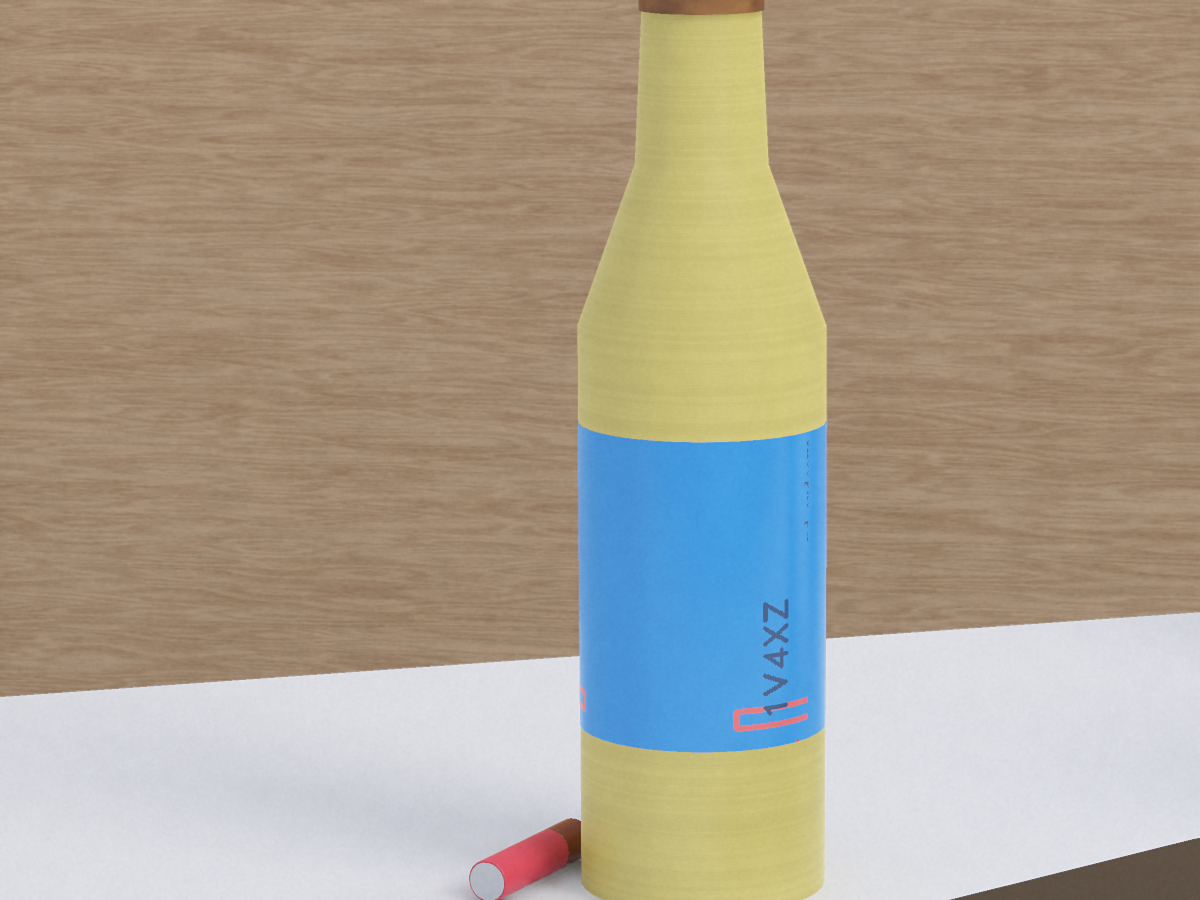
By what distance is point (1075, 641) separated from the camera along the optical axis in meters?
1.340

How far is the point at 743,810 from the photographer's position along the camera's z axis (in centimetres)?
105.4

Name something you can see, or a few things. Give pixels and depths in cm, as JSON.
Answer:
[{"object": "bottle", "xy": [702, 496], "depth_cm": 103.9}]

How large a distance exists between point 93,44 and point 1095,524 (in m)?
1.032

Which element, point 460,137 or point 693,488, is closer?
point 693,488

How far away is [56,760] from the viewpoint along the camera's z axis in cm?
120.6

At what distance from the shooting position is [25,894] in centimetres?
107.8

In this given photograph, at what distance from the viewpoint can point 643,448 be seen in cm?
104.0

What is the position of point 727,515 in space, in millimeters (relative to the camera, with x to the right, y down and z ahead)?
(30, 15, 1040)

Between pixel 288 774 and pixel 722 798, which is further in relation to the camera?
pixel 288 774

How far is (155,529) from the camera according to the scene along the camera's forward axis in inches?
165.18

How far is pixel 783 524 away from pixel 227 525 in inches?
124.40

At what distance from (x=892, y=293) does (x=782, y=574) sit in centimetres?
298.3

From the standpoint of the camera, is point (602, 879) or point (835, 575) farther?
point (835, 575)

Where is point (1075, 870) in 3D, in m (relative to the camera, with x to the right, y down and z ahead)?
(0.115, 0.101, 1.063)

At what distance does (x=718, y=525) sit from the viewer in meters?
1.040

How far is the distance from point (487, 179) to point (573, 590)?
39.3cm

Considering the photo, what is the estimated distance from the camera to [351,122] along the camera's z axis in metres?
4.087
